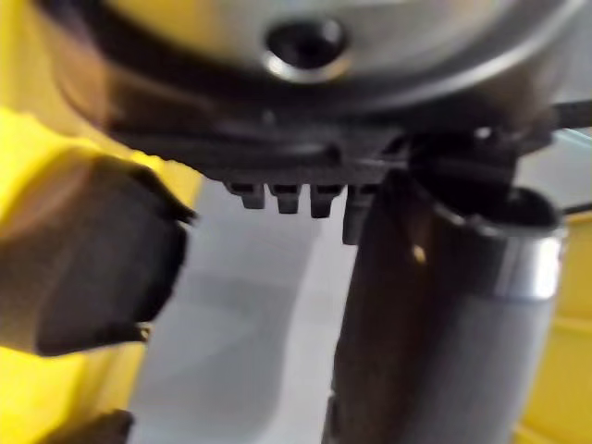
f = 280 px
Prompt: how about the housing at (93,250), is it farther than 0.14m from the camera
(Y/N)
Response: N.

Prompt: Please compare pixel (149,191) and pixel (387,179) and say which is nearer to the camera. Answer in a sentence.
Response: Between pixel (387,179) and pixel (149,191), the nearer to the camera turns out to be pixel (387,179).

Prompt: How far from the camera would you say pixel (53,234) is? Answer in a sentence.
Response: In this image, the depth of pixel (53,234) is roughly 0.069m.

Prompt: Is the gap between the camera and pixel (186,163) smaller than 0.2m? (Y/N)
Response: Y.

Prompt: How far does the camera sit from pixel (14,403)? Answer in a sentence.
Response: The depth at pixel (14,403) is 0.070m.

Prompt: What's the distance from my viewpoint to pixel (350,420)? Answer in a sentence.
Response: Looking through the camera, pixel (350,420) is about 0.065m away.

